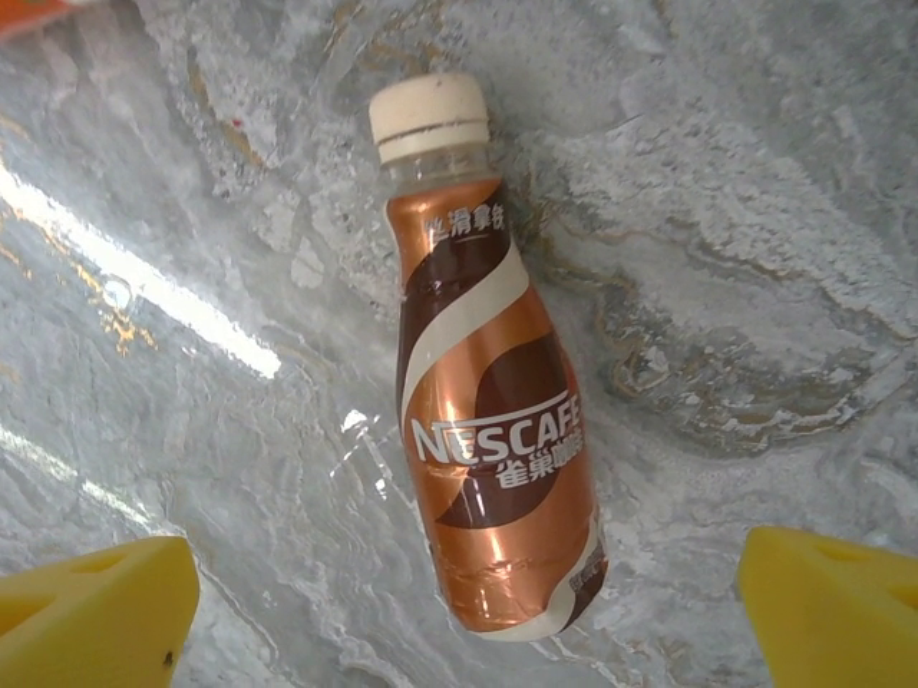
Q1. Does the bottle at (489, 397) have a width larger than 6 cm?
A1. no

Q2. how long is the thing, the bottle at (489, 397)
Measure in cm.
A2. In the real world, the longest dimension of the bottle at (489, 397) is about 16.0 cm.

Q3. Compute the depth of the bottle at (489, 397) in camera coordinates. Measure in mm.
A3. Along the camera's viewing axis, the bottle at (489, 397) is 149 mm out.

